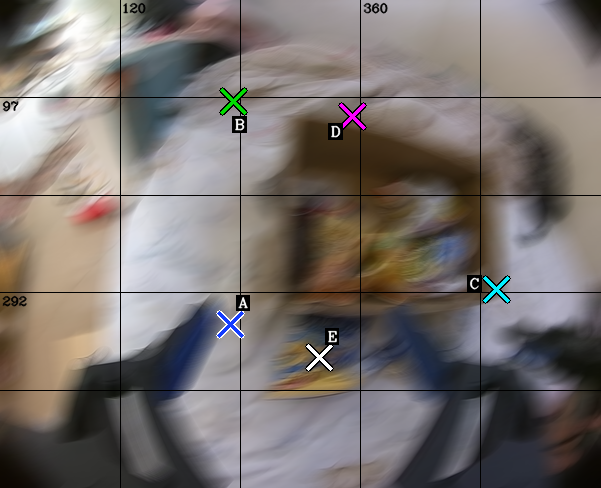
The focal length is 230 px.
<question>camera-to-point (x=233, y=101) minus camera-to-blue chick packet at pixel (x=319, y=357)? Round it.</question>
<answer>12 in</answer>
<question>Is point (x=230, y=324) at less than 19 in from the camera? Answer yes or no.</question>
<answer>yes</answer>
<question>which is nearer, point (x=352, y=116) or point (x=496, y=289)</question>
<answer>point (x=496, y=289)</answer>
